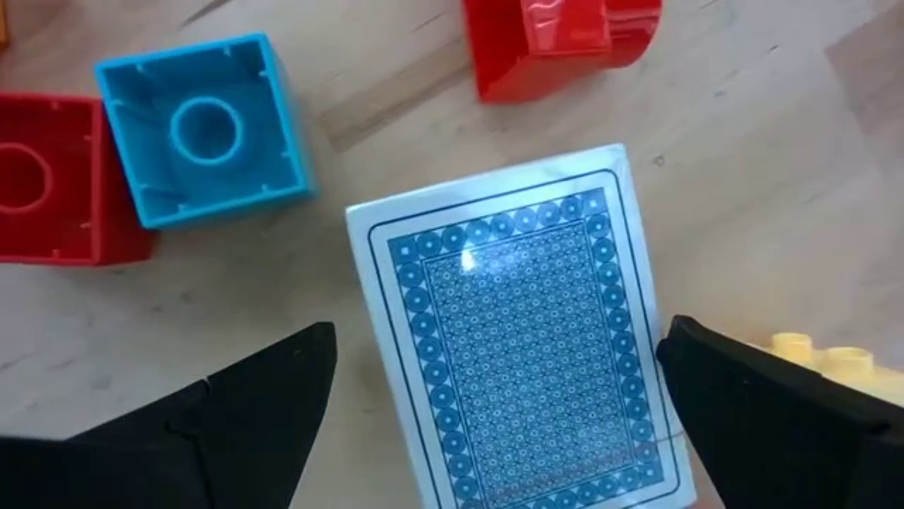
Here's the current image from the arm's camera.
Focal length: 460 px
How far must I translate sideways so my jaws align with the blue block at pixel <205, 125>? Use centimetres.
6.0 left
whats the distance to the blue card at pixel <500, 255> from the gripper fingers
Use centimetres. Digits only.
2.1
